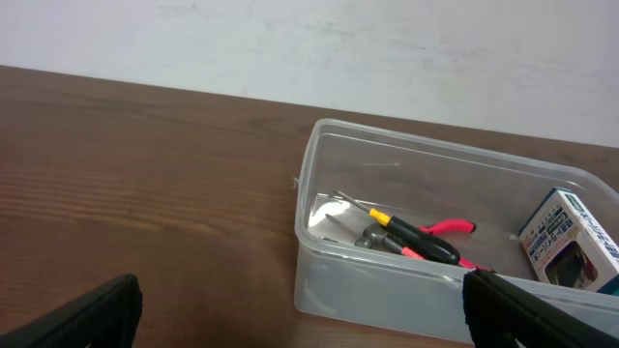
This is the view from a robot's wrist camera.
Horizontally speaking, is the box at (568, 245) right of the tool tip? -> Yep
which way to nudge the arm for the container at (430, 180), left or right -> Right
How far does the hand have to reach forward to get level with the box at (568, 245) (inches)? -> Approx. 6.7 inches
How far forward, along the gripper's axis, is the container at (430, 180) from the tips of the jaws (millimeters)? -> Approx. 261 millimeters
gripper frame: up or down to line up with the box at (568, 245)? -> Down
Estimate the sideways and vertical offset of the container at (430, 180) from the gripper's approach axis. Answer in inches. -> Right by 5.6 inches / down by 3.8 inches
